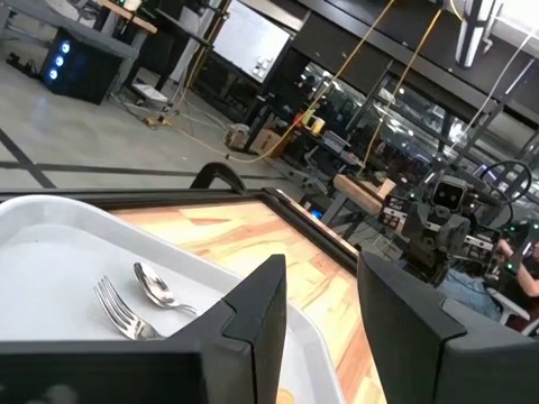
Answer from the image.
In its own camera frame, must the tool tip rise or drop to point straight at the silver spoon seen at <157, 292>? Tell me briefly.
Move down in the image.
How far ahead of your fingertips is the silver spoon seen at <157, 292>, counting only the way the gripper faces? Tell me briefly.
Roughly 21.3 cm ahead of the tips.
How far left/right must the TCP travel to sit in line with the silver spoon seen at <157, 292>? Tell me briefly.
For the silver spoon seen at <157, 292>: 14.0 cm left.
